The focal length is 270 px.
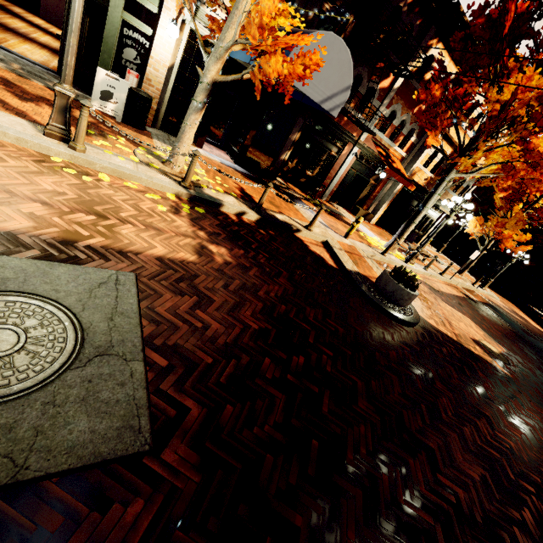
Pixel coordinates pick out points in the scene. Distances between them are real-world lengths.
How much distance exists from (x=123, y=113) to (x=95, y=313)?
26.7 ft

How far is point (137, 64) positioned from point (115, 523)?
1385 centimetres

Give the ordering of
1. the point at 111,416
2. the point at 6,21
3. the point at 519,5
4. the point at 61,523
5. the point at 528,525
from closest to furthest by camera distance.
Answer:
the point at 61,523
the point at 111,416
the point at 528,525
the point at 519,5
the point at 6,21

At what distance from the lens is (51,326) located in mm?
2352

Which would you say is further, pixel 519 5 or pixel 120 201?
pixel 519 5

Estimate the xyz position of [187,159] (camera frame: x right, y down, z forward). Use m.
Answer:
(-2.44, -3.23, 7.86)

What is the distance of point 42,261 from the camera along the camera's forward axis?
2.83 m

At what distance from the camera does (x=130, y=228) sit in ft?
13.4

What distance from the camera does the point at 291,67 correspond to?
187 inches

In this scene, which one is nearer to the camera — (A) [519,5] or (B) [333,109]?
(B) [333,109]

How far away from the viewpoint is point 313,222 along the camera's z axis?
27.6 feet

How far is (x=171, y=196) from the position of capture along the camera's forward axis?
226 inches

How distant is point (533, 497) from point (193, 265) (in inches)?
233

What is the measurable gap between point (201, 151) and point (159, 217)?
5955 mm

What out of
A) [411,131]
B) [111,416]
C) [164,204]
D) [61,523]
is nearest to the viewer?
[61,523]

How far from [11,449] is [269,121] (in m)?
11.2

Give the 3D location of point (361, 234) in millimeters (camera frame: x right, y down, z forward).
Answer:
(4103, -1692, 12445)

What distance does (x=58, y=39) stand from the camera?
1295 centimetres

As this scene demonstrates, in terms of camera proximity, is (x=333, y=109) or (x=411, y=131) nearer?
(x=333, y=109)

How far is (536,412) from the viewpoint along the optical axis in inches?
254

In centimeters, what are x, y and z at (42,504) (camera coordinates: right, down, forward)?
(-131, 133, 156)

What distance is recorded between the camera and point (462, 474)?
3.50 meters

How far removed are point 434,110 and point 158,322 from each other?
1397 centimetres
